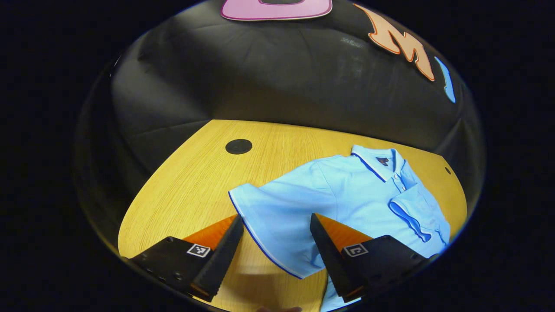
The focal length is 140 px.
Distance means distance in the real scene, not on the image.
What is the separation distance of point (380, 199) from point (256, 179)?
209 mm

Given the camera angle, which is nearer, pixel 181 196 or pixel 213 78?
pixel 181 196

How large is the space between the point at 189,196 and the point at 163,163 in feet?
0.412

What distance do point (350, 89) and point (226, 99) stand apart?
0.313 m

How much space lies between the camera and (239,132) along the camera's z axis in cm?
31.8

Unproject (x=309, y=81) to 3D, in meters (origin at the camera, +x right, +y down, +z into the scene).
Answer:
(0.072, -0.202, 0.265)

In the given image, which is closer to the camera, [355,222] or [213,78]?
[355,222]

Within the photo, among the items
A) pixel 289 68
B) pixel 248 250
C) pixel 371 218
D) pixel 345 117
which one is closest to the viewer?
pixel 248 250

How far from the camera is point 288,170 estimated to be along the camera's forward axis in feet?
0.754

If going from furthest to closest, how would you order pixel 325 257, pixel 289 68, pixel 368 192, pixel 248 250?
1. pixel 289 68
2. pixel 368 192
3. pixel 248 250
4. pixel 325 257

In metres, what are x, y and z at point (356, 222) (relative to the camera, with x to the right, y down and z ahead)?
(0.105, 0.096, 0.146)

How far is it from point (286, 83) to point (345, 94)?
0.478 ft

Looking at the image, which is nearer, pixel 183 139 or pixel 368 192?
pixel 368 192

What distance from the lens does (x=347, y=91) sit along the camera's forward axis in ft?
0.883

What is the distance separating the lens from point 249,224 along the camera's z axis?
0.136 meters

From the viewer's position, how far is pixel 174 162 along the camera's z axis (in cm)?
21.9

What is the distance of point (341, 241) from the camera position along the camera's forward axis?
0.269 ft

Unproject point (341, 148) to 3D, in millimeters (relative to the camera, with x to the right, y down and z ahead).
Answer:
(147, -28, 297)

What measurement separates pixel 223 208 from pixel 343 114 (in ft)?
1.170

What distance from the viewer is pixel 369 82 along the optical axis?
238mm

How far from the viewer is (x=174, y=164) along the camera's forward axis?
0.215m

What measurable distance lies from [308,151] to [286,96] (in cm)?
16.0

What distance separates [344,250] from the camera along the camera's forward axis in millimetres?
65
